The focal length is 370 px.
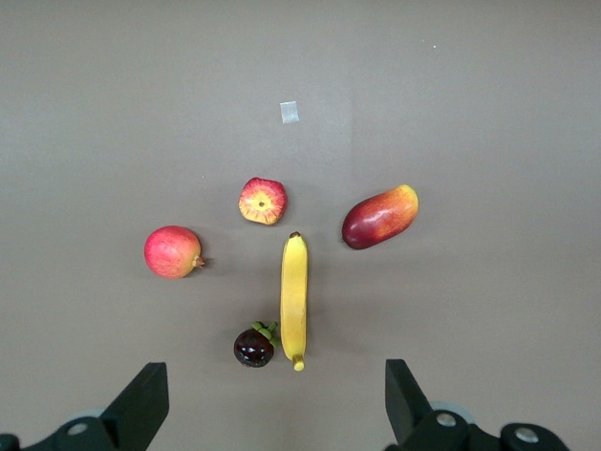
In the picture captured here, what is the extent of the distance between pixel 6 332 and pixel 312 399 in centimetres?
51.8

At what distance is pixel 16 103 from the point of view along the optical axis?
55.6cm

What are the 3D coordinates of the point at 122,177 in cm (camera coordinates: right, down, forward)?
(-27.2, -7.4, 56.6)

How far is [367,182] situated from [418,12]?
0.249 metres

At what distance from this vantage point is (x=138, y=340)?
60.2cm

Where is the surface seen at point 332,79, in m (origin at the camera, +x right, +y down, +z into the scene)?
(0.046, -0.211, 0.538)

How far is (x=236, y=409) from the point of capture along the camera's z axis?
613 mm

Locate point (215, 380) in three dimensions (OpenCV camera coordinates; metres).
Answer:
(-0.141, 0.257, 0.607)

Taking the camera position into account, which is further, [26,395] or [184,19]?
[26,395]

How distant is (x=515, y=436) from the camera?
9.5cm

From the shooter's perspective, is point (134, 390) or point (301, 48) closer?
point (134, 390)

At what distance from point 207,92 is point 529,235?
53.0cm

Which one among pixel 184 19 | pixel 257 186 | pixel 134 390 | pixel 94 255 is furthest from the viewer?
pixel 94 255

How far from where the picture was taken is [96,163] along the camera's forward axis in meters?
0.565

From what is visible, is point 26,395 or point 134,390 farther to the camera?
point 26,395

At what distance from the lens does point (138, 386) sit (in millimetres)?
127

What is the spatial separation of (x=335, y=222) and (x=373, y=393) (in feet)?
0.950

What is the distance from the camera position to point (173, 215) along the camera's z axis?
572 mm

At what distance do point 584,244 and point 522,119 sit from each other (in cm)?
21.4

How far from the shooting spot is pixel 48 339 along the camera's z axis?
23.88 inches

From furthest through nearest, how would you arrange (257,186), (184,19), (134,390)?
1. (184,19)
2. (257,186)
3. (134,390)

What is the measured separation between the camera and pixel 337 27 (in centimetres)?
52.8

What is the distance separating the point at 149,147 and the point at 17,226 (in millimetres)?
251
